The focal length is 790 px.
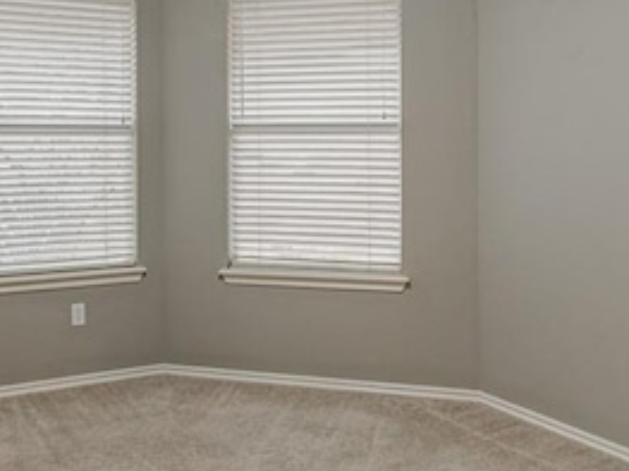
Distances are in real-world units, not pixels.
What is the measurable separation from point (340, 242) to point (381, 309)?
0.39 m

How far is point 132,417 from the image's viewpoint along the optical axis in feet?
12.2

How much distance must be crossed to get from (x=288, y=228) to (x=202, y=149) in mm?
625

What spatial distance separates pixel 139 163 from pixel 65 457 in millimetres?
1594

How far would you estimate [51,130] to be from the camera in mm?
3892

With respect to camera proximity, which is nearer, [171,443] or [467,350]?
[171,443]

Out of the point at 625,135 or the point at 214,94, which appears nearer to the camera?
the point at 625,135

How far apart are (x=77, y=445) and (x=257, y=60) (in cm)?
210

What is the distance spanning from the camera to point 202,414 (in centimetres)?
380

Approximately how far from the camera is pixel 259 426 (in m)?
3.68

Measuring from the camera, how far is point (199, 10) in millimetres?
4086

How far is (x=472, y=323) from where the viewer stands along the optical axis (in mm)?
4147

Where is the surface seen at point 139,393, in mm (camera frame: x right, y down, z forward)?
(-902, 795, 4045)

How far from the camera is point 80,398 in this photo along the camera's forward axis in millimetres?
3931

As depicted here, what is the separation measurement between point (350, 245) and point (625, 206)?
52.3 inches

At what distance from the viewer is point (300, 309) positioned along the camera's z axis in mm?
4240

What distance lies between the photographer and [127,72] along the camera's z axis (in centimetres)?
408

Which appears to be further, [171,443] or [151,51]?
[151,51]

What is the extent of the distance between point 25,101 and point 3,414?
1.53 meters

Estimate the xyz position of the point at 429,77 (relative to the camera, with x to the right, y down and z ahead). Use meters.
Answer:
(0.56, -0.80, 3.99)

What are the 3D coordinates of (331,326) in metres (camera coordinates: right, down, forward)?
(0.07, 0.46, 4.23)
